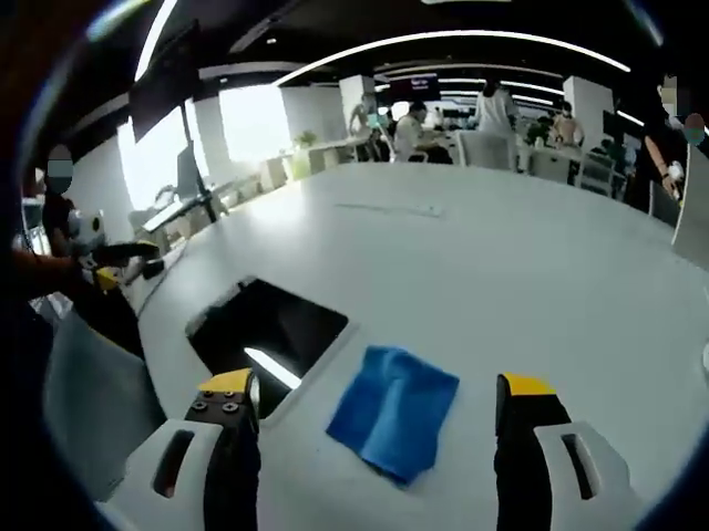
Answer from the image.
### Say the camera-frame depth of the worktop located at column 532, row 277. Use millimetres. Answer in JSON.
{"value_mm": 277}

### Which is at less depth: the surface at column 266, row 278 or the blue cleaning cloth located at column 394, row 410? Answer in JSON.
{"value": "blue cleaning cloth located at column 394, row 410"}

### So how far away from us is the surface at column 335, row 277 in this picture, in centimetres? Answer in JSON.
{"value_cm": 34.1}

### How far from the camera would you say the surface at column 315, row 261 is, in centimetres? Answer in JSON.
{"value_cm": 38.6}

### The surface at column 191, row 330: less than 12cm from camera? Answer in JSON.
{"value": false}

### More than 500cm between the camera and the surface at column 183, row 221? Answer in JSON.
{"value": false}

